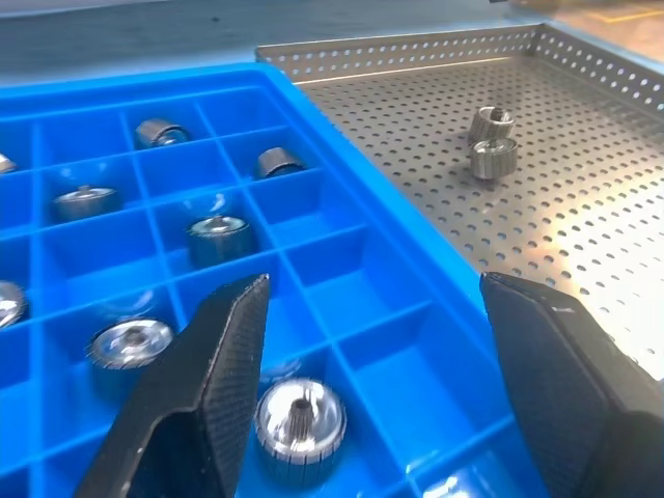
the metal roller at [492, 156] width across: 3.5 centimeters
measured depth of the metal roller at [492, 156]: 31.6 centimeters
